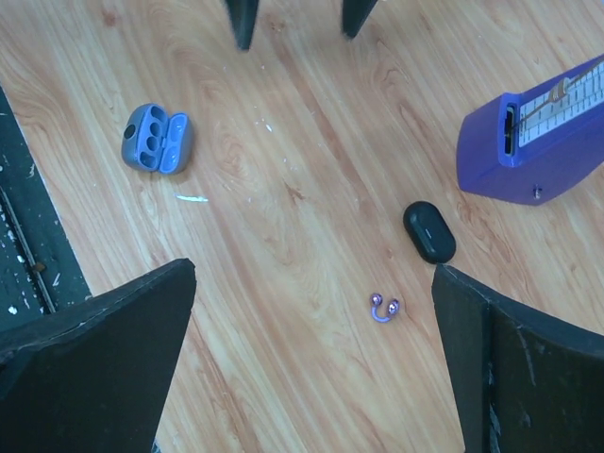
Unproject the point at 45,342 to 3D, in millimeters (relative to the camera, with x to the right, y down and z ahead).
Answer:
(-50, 22, 82)

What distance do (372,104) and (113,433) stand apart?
0.41 m

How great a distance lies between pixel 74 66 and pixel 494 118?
1.366ft

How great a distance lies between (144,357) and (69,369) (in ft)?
0.10

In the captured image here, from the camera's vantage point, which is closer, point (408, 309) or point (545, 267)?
point (408, 309)

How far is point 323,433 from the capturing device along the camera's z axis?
359mm

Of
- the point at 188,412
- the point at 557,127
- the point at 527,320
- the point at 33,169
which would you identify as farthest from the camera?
the point at 33,169

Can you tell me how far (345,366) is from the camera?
14.73 inches

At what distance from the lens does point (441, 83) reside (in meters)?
0.46

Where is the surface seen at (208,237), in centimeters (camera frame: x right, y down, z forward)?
(-8.7, 1.0, 38.6)

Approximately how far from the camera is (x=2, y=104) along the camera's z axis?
0.40 m

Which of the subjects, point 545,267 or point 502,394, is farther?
point 545,267

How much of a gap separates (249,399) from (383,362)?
0.13 m

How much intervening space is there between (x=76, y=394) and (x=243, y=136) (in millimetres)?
353

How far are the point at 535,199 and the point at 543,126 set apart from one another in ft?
0.35

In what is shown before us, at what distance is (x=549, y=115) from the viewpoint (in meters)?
0.33

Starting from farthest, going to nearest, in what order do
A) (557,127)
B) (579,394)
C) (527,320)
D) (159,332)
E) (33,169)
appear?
(33,169) > (557,127) > (159,332) > (527,320) > (579,394)

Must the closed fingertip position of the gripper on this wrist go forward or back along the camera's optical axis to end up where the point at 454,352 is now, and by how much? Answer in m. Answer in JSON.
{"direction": "back", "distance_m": 0.030}

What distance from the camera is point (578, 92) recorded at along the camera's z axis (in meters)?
0.31

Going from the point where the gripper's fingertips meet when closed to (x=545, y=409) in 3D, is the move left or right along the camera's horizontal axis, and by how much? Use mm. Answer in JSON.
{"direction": "right", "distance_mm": 39}

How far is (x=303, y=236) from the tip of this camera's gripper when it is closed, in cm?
24.8

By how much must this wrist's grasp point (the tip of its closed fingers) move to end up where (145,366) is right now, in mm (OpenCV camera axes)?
(-46, 21, -37)

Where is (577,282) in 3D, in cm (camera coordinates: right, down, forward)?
(30.0, 6.1, 41.9)

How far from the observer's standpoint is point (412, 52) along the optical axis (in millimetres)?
460

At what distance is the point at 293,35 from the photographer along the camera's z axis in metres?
0.45

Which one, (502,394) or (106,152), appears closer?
(502,394)

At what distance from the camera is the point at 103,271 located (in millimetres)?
369
